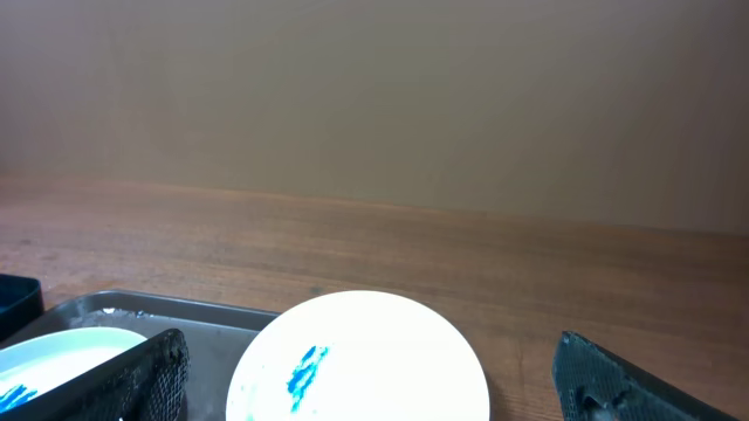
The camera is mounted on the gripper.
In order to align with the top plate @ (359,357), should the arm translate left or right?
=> left
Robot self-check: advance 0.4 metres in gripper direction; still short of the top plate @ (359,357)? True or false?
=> false
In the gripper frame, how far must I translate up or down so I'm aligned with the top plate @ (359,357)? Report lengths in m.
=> down: 0.172 metres
